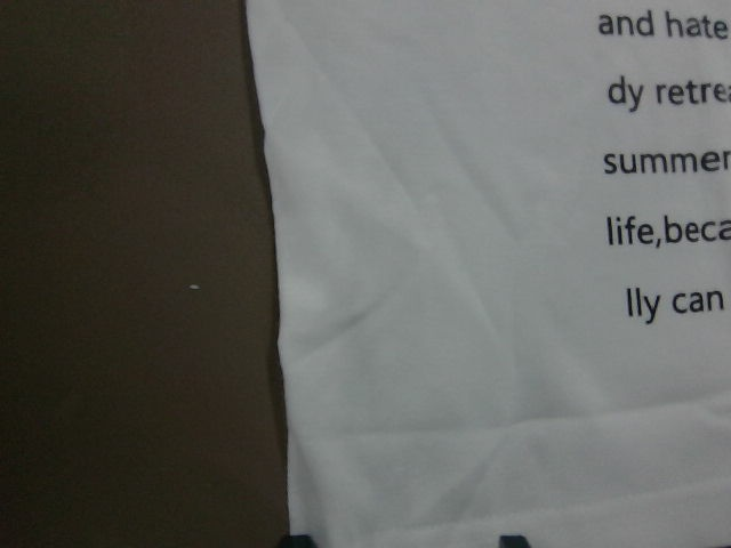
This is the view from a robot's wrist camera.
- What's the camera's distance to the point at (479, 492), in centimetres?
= 15.6
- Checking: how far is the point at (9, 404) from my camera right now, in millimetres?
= 137
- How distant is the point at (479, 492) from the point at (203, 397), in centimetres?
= 8.4
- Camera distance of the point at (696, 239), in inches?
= 6.8
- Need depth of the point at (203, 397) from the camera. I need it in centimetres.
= 14.6
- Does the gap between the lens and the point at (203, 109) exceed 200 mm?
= no
